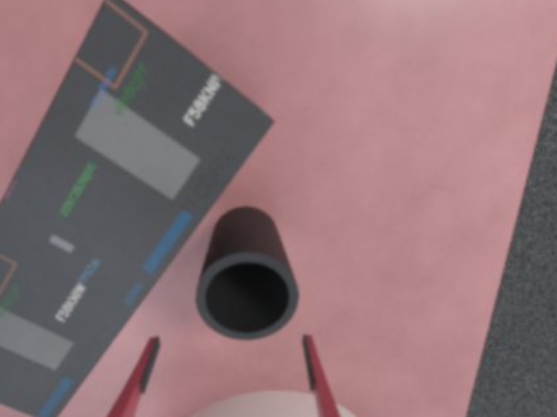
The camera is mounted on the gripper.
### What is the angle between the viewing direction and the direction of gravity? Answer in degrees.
20

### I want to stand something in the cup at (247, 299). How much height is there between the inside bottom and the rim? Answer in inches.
2.7

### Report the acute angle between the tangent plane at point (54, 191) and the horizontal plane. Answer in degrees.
0

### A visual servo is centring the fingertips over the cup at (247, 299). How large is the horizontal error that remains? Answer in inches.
0.3

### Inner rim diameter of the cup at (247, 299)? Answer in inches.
1.6

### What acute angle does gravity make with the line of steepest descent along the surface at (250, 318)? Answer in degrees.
2

